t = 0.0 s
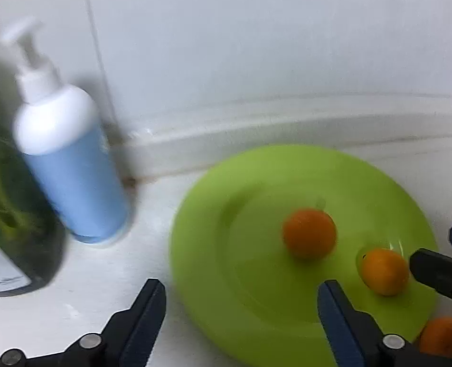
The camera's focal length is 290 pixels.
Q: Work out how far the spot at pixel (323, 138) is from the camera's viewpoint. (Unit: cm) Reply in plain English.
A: Looking through the camera, the spot at pixel (323, 138) is about 30.8 cm away.
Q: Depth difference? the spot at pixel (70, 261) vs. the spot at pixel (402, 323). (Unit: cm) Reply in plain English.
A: Depth-wise, the spot at pixel (70, 261) exceeds the spot at pixel (402, 323) by 6.7 cm.
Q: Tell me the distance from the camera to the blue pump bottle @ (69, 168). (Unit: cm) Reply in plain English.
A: As far as I can tell, the blue pump bottle @ (69, 168) is 16.8 cm from the camera.
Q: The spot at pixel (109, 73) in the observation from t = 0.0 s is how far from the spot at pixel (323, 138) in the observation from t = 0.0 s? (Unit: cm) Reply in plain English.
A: The vector from the spot at pixel (323, 138) in the observation from t = 0.0 s to the spot at pixel (109, 73) in the observation from t = 0.0 s has a length of 22.7 cm.
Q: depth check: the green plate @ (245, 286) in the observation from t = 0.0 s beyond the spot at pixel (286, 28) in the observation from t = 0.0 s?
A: no
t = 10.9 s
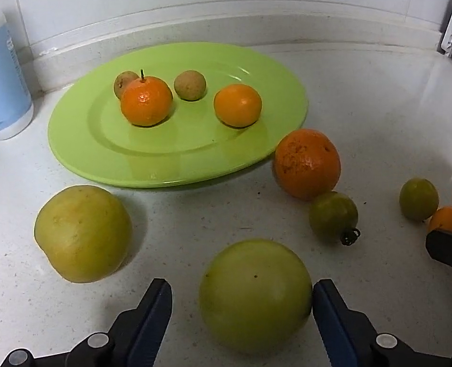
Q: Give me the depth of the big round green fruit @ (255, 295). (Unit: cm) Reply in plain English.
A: The picture puts the big round green fruit @ (255, 295) at a depth of 9.7 cm.
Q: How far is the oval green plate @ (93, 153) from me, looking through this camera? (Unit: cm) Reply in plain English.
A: The oval green plate @ (93, 153) lies at roughly 19.0 cm from the camera.
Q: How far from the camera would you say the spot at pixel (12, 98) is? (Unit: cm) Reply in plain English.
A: From the lens, the spot at pixel (12, 98) is about 21.5 cm away.
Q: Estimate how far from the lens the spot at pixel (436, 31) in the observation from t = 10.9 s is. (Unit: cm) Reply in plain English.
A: The distance from the camera to the spot at pixel (436, 31) in the observation from t = 10.9 s is 43.2 cm.
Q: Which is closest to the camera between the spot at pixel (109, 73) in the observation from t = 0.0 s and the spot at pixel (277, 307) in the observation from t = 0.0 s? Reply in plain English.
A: The nearer to the camera, of the spot at pixel (109, 73) in the observation from t = 0.0 s and the spot at pixel (277, 307) in the observation from t = 0.0 s, is the spot at pixel (277, 307) in the observation from t = 0.0 s.
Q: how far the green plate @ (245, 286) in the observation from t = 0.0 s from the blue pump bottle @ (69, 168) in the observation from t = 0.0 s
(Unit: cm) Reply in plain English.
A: distance from the green plate @ (245, 286) in the observation from t = 0.0 s to the blue pump bottle @ (69, 168) in the observation from t = 0.0 s is roughly 14.4 cm
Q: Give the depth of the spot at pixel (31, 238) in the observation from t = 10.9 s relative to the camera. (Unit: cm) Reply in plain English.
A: The distance from the camera to the spot at pixel (31, 238) in the observation from t = 10.9 s is 15.9 cm.
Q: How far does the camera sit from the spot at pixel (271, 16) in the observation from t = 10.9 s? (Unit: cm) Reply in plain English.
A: Measured from the camera, the spot at pixel (271, 16) in the observation from t = 10.9 s is 33.1 cm away.
